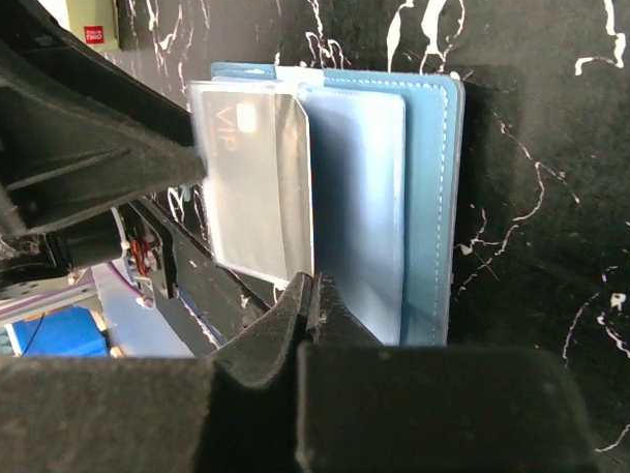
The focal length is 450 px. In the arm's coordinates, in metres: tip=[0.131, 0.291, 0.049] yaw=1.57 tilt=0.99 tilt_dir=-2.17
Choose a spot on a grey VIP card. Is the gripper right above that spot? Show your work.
Grey VIP card: at (251, 123)
Where the gripper would land: (380, 256)
Error right in the image ≈ -0.069 m
Error up in the image ≈ 0.042 m
Image right, in the arm's axes = (cos(yaw), sin(yaw)) = (cos(1.57), sin(1.57)) = (0.001, 1.000)
Image up, in the arm's axes = (-sin(yaw), cos(yaw)) = (-1.000, 0.001)
Move = error right * image right + error up * image up = -0.069 * (0.001, 1.000) + 0.042 * (-1.000, 0.001) = (-0.042, -0.069) m
Goal = tip + move = (0.131, 0.291) + (-0.042, -0.069) = (0.089, 0.222) m
Distance to move = sqrt((-0.042)^2 + (-0.069)^2) = 0.081 m
Lined up (within 0.02 m)? 0.081 >= 0.02, so no
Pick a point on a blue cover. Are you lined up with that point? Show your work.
Blue cover: at (430, 94)
Where the gripper would land: (380, 256)
Error right in the image ≈ 0.021 m
Error up in the image ≈ 0.059 m
Image right, in the arm's axes = (cos(yaw), sin(yaw)) = (cos(1.57), sin(1.57)) = (0.001, 1.000)
Image up, in the arm's axes = (-sin(yaw), cos(yaw)) = (-1.000, 0.001)
Move = error right * image right + error up * image up = 0.021 * (0.001, 1.000) + 0.059 * (-1.000, 0.001) = (-0.059, 0.021) m
Goal = tip + move = (0.131, 0.291) + (-0.059, 0.021) = (0.072, 0.312) m
Distance to move = sqrt((-0.059)^2 + 0.021^2) = 0.063 m
Lined up (within 0.02 m)? 0.063 >= 0.02, so no
